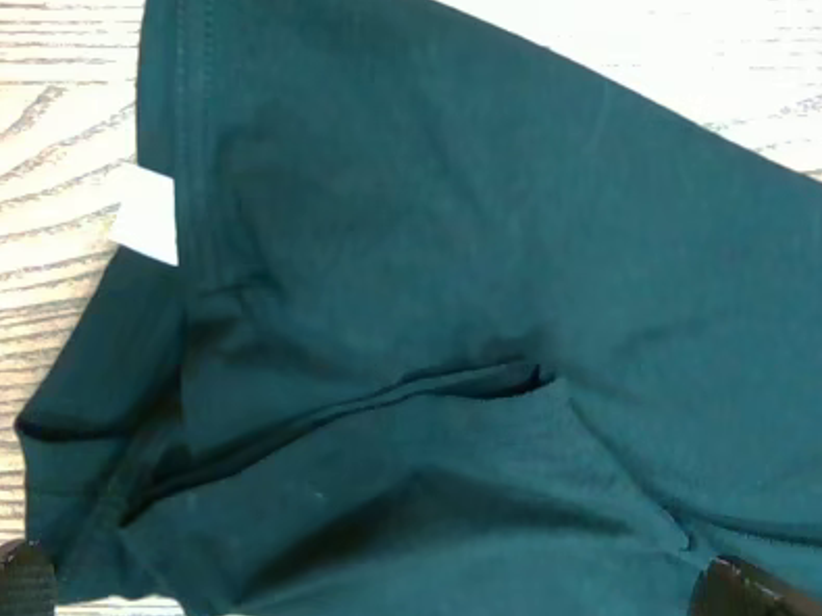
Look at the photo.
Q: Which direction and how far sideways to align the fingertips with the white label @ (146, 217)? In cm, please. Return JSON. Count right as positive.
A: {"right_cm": -7.8}
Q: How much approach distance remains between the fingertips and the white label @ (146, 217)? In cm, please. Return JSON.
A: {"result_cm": 15.5}
